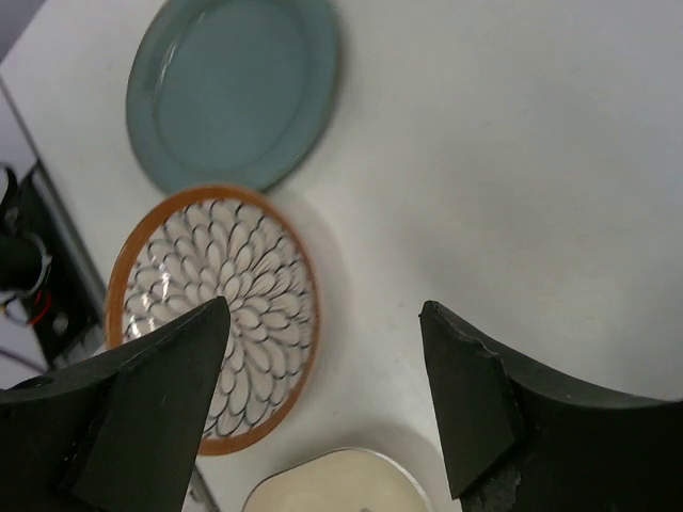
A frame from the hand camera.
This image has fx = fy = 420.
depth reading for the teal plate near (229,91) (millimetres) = 367
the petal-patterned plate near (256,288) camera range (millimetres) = 338
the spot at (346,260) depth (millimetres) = 319
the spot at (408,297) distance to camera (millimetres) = 298
